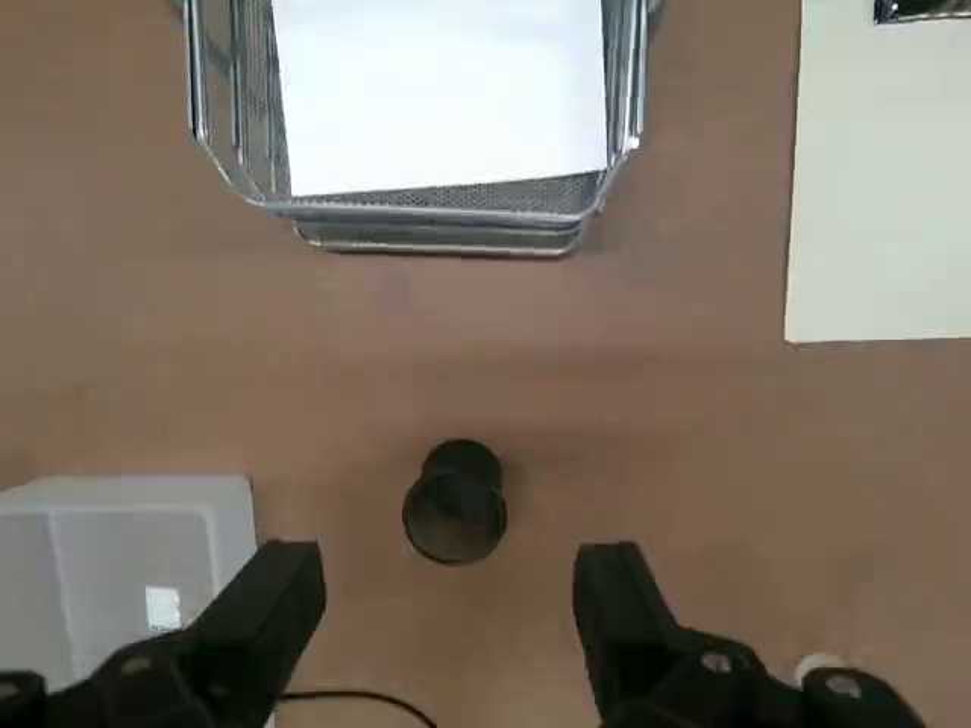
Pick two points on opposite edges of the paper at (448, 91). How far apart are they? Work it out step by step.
Actual size ≈ 20.9 cm
Edge pixels: (283, 98), (604, 85)
Size in the image = √((604 - 283)² + (98 - 85)²) = 321 px
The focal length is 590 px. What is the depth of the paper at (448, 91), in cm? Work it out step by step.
Depth = focal length · actual size / size in the image = 590 · 20.9 / 321 = 38.4 cm
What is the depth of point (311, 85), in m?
0.38
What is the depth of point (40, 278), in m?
0.57
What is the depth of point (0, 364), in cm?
58.2
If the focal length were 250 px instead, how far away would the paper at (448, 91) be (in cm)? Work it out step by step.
Depth = focal length · actual size / size in the image = 250 · 20.9 / 321 = 16.3 cm
